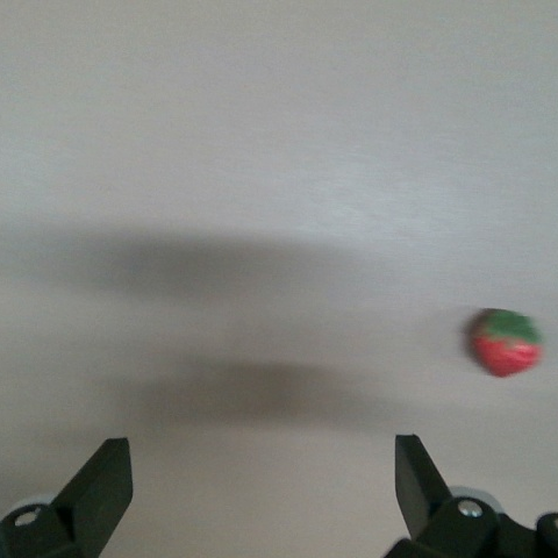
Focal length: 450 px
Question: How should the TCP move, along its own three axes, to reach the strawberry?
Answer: right 11.9 centimeters; up 2.1 centimeters; forward 6.3 centimeters

